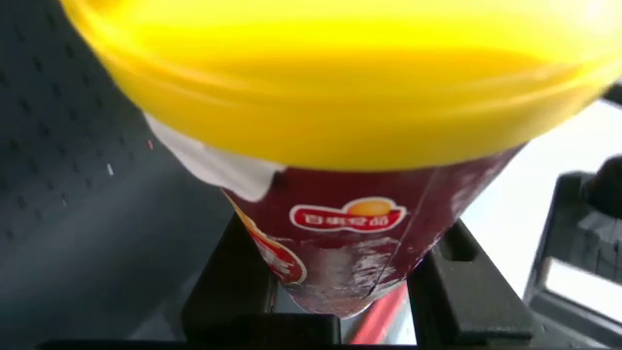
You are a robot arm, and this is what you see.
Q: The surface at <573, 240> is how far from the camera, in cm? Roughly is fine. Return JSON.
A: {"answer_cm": 44}
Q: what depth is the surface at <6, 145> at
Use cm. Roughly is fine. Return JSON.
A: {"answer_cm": 25}
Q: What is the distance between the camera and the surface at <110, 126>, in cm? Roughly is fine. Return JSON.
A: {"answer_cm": 32}
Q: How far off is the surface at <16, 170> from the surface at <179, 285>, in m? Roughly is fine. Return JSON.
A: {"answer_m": 0.17}
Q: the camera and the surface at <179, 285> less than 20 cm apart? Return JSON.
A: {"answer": false}
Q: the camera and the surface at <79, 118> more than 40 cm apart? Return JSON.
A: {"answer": false}
